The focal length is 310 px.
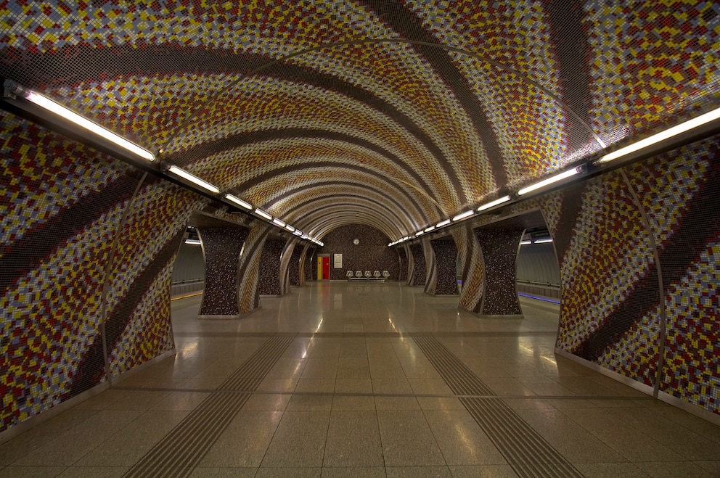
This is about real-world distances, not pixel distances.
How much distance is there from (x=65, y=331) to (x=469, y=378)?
591 centimetres

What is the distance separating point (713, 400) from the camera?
370cm

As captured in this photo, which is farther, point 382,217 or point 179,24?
point 382,217

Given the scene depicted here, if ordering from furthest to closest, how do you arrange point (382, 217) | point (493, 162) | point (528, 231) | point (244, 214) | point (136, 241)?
point (382, 217) → point (528, 231) → point (244, 214) → point (493, 162) → point (136, 241)

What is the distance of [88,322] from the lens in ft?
14.6

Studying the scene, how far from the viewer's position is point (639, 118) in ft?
11.8

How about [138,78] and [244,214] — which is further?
[244,214]

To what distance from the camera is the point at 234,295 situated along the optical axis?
10.5m

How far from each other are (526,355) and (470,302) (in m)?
5.13

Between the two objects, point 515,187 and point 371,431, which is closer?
point 371,431

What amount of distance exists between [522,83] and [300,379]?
17.8 ft

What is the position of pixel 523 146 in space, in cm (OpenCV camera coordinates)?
(285, -160, 535)

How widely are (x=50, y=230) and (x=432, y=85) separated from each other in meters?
5.42

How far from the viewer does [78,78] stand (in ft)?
9.98

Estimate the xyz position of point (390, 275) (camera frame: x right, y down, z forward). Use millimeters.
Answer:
(3095, 3729, 31594)

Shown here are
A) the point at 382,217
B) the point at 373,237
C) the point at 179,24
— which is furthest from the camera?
the point at 373,237

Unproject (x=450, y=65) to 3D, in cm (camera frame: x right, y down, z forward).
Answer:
(123, -236, 418)

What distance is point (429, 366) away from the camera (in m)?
5.65

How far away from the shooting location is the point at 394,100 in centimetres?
546

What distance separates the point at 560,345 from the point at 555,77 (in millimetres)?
5190

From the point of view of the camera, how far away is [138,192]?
4.74 metres

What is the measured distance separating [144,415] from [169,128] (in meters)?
3.84

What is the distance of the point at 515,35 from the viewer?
3.46 metres
